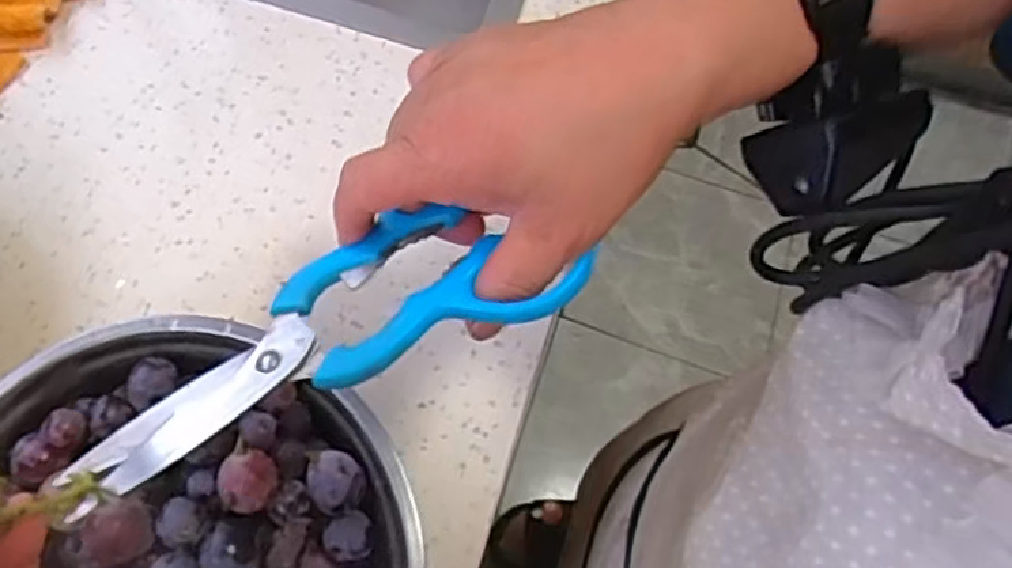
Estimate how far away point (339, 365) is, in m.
0.290
